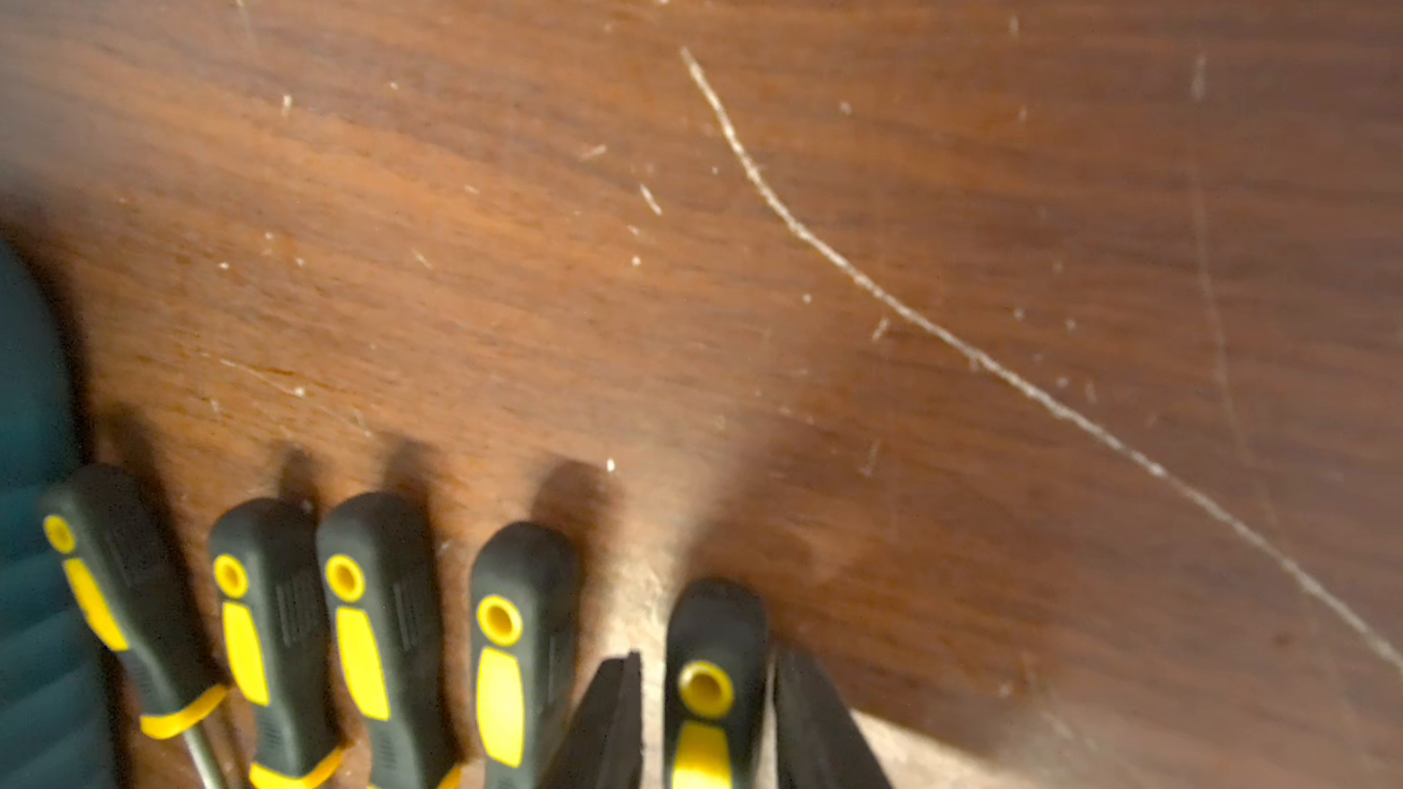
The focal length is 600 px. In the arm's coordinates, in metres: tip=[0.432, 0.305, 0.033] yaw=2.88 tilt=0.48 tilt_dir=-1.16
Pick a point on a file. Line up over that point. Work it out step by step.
File: at (701, 779)
Where the gripper would land: (707, 700)
Error right in the picture ≈ -0.001 m
Error up in the picture ≈ -0.011 m
Picture right, in the arm's axes = (cos(yaw), sin(yaw)) = (cos(2.88), sin(2.88)) = (-0.966, 0.259)
Picture up, in the arm's axes = (-sin(yaw), cos(yaw)) = (-0.259, -0.966)
Move = error right × picture right + error up × picture up = -0.001 × (-0.966, 0.259) + (-0.011) × (-0.259, -0.966) = (0.004, 0.010) m
Goal = tip + move = (0.432, 0.305) + (0.004, 0.010) = (0.436, 0.315) m
Distance to move = √(0.004² + 0.010²) = 0.011 m
Lined up already (within 0.02 m)? 0.011 < 0.02, so yes
